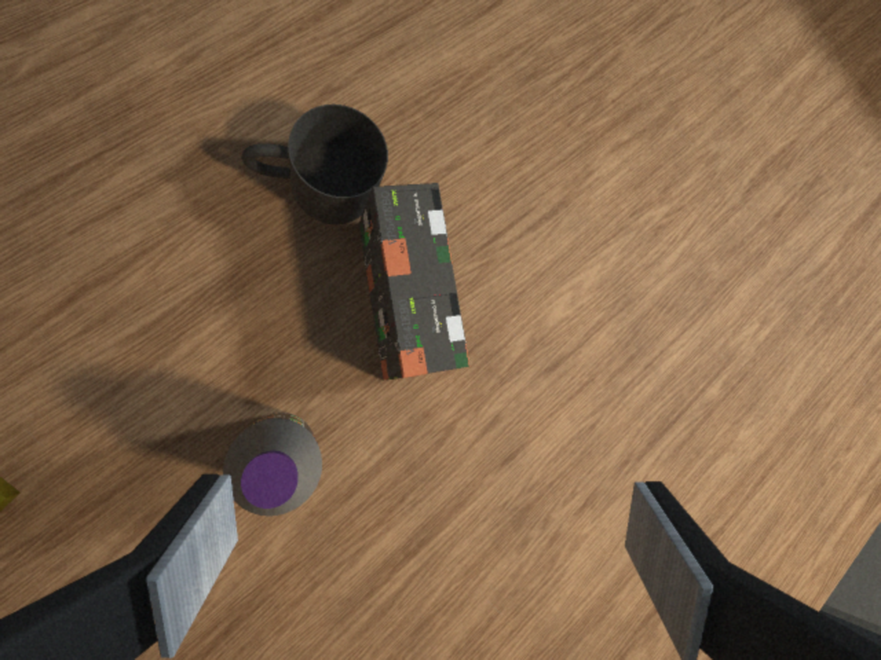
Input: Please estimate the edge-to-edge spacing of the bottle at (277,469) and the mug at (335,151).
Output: 178 mm
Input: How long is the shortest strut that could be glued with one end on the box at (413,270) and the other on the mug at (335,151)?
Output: 4 mm
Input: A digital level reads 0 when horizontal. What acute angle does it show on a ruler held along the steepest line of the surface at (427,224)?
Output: 0 degrees
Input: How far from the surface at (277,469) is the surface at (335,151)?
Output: 321 mm
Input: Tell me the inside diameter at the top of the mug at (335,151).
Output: 79 mm
